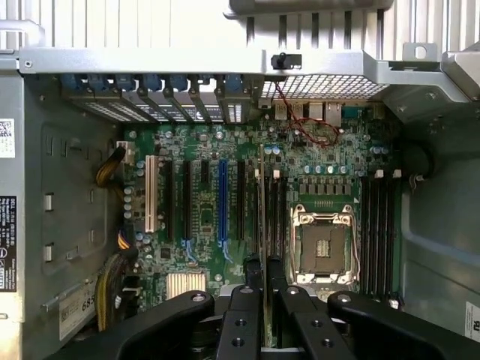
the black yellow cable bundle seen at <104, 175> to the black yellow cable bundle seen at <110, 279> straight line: 9.4 centimeters
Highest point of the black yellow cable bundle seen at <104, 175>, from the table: 6.9 centimeters
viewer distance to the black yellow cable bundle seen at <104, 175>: 27.2 centimeters
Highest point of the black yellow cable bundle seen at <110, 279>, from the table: 7.3 centimeters
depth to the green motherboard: 34.1 centimeters
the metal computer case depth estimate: 23.6 centimeters
